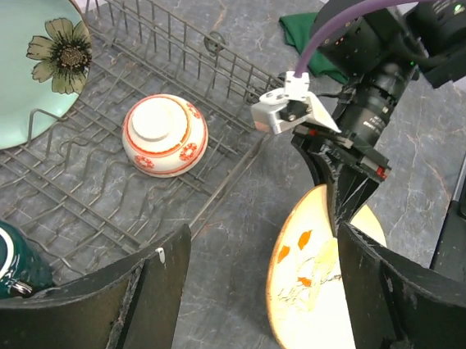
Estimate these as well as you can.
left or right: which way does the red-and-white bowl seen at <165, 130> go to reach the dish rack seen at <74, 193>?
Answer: left
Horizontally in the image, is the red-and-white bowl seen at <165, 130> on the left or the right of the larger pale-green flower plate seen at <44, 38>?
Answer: right
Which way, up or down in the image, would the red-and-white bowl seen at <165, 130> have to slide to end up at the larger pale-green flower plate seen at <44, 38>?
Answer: up
